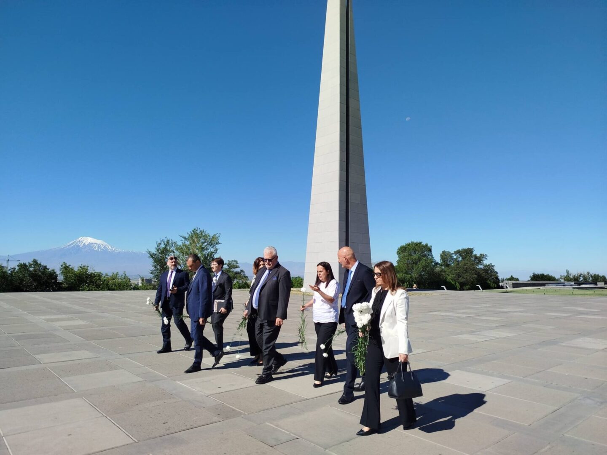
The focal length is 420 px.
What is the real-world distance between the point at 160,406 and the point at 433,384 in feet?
11.9

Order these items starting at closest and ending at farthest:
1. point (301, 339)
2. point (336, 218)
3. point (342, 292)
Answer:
point (342, 292)
point (301, 339)
point (336, 218)

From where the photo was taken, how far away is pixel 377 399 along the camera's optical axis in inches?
161

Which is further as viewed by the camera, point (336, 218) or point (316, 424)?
point (336, 218)

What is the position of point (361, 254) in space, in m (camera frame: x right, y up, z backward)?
(3.18, -1.48, -23.19)

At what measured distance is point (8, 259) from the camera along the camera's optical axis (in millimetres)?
31109

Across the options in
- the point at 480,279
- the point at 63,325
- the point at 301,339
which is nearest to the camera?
the point at 301,339

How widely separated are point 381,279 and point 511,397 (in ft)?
8.82

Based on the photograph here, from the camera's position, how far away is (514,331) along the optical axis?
1113 cm

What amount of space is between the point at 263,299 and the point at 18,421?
124 inches

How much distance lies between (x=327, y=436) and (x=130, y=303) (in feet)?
56.8

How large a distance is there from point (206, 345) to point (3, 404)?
2.72 m

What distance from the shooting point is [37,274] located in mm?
28734

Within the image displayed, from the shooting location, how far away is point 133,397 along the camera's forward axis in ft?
16.8

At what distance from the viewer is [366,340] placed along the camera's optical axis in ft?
14.3

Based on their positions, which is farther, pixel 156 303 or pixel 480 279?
pixel 480 279

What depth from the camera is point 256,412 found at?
4.66m

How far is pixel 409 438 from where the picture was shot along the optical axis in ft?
13.1

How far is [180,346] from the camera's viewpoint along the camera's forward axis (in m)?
8.70

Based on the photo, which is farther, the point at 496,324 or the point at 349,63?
the point at 349,63

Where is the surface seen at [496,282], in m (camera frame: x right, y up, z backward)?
(28.69, -8.18, -62.38)

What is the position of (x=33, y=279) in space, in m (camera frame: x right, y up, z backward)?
(-18.43, -3.53, -28.62)

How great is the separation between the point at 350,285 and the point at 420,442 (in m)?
1.92
